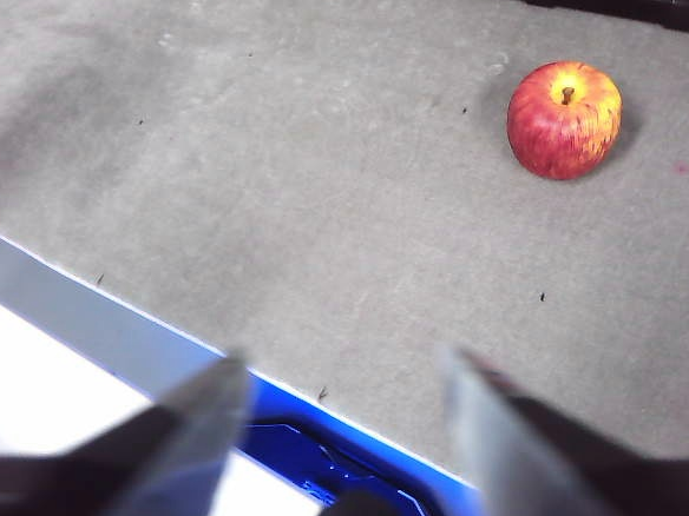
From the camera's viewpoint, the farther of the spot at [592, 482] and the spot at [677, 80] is the spot at [677, 80].
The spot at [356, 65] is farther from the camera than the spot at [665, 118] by 3.4 inches.
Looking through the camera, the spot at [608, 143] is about 13.5 inches away.
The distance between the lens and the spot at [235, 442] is 4.7 inches.
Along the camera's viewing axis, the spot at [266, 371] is 15.1 inches out.
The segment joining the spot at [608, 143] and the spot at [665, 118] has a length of 3.0 inches.
